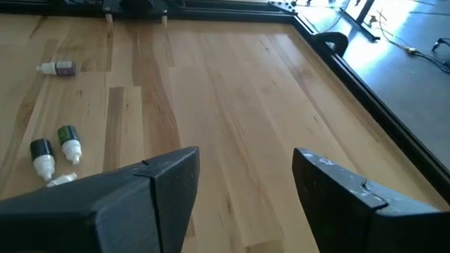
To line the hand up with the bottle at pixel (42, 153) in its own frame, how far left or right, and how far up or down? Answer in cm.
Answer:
Go 20.4 cm to the left and 7.8 cm down.
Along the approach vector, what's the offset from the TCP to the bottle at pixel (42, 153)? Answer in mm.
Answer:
Still 138 mm.
